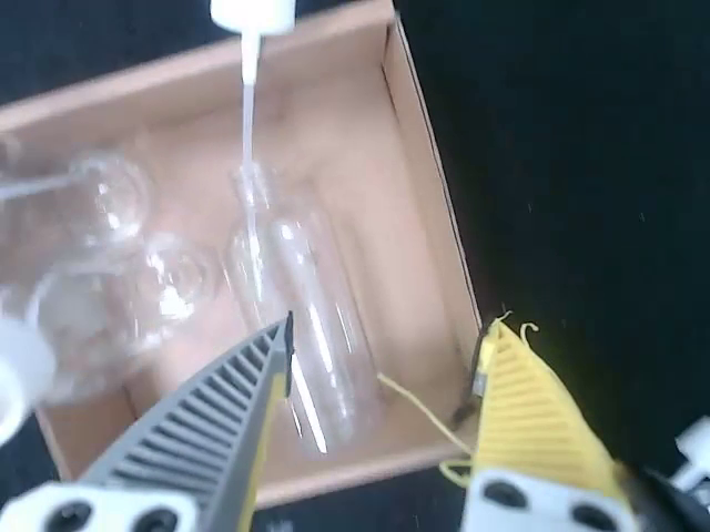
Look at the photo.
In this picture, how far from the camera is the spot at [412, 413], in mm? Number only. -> 207
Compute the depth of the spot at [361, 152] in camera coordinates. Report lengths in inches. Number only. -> 8.2
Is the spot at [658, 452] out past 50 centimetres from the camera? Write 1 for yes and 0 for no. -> 0
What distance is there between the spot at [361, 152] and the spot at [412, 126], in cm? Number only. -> 3.2
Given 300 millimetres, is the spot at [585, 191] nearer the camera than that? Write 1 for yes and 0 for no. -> 1
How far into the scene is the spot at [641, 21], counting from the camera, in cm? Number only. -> 20.2
